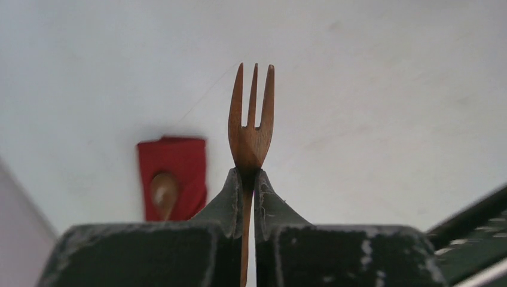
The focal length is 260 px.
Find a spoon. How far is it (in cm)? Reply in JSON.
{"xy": [162, 190], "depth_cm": 32.7}
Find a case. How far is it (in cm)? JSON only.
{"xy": [179, 162], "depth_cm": 32.8}
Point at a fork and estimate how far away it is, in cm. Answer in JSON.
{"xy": [253, 119], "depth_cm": 13.6}
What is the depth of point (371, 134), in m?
0.312
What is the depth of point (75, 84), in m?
0.365
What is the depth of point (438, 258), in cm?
31.4
